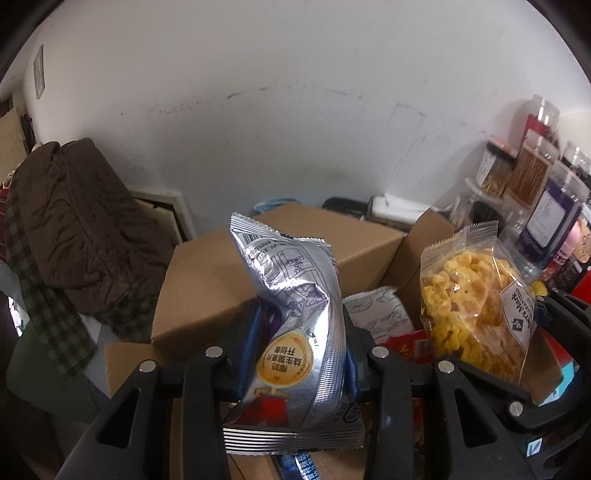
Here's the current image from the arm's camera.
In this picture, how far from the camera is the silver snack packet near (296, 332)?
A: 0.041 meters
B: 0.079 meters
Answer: B
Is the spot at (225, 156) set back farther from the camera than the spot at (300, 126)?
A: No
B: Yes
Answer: B
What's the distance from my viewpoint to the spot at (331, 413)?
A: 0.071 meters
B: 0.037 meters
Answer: A
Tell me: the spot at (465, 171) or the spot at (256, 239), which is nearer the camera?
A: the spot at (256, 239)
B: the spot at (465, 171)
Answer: A
